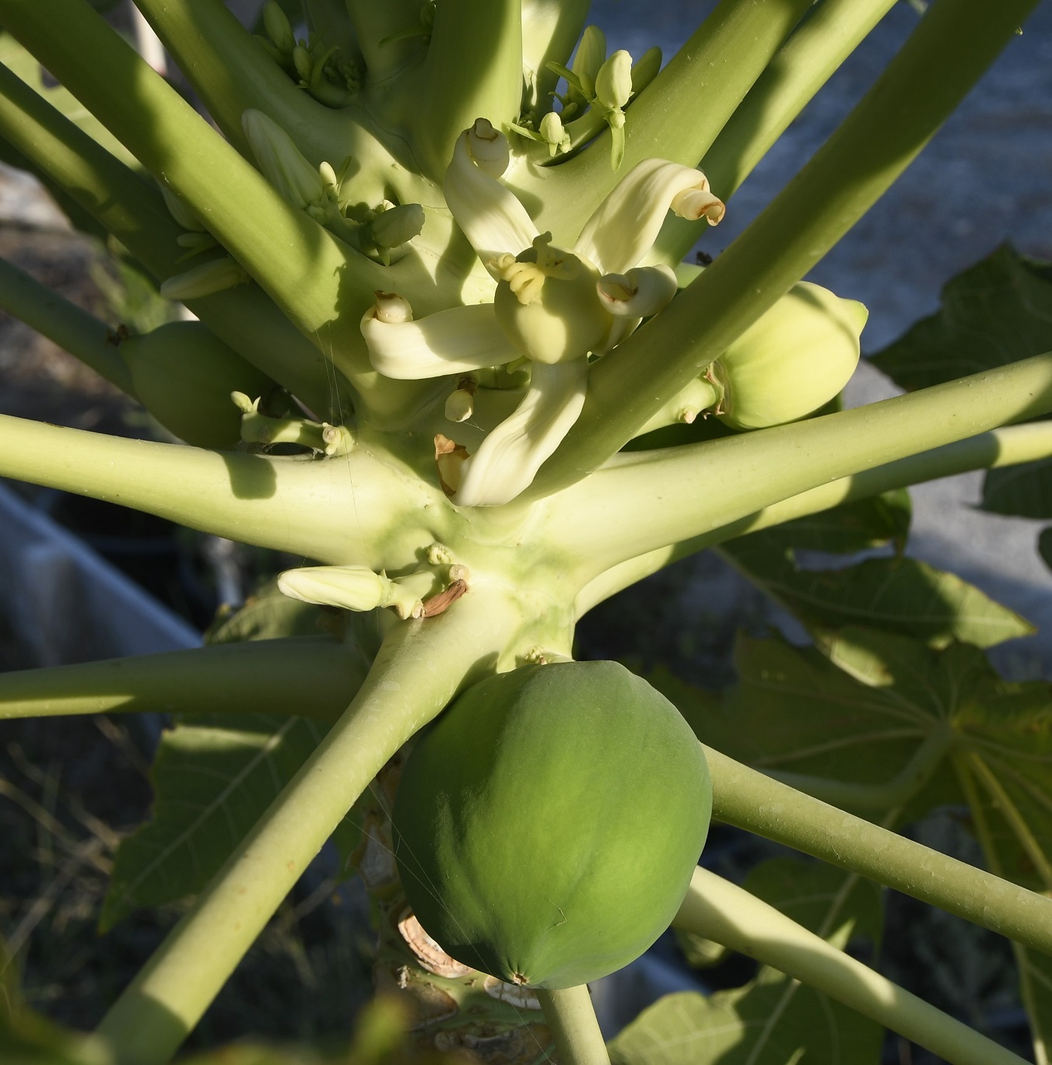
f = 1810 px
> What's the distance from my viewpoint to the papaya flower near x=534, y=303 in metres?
0.553m
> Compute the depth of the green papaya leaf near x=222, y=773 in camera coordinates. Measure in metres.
0.835m
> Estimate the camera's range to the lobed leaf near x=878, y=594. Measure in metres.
0.851m
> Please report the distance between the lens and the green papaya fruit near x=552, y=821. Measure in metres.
0.535m
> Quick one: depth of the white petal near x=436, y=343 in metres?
0.574m
